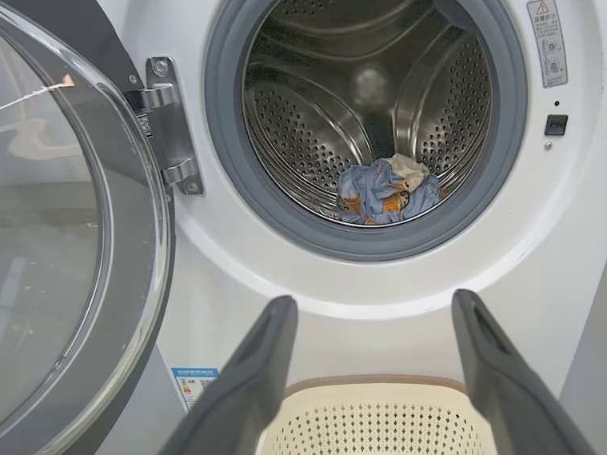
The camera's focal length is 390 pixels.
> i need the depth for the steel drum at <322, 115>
Estimated at 27.8 inches.
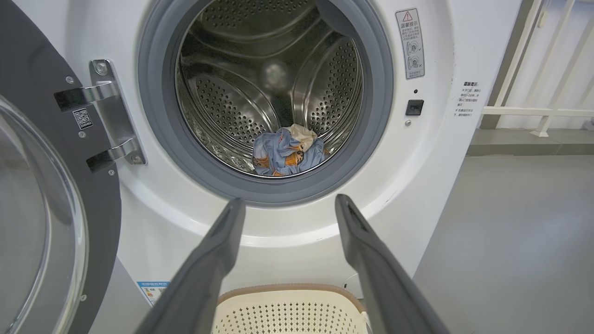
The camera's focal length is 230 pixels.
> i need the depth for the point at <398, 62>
Estimated at 10.9 inches.
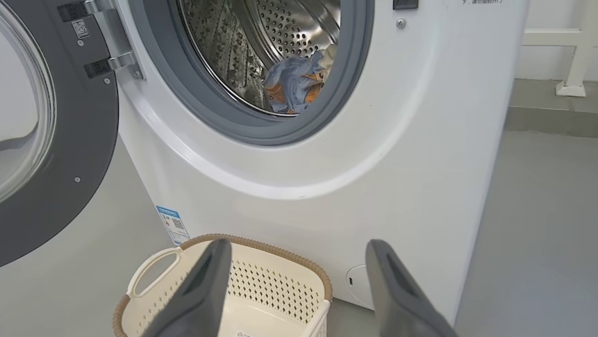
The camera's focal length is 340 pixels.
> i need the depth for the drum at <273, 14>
Estimated at 26.9 inches.
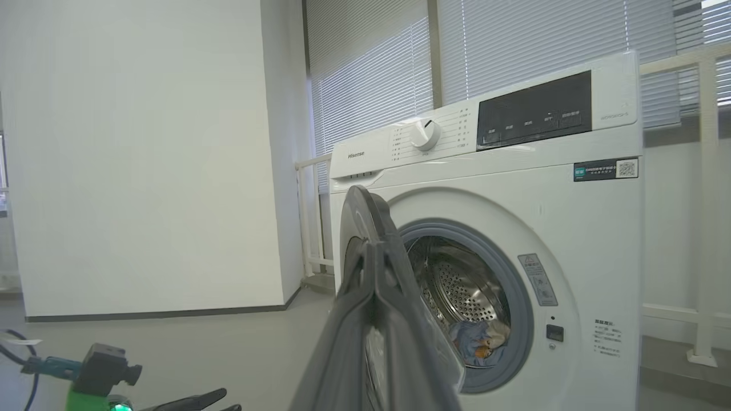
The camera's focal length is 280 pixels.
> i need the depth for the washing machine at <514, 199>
Estimated at 15.8 inches.
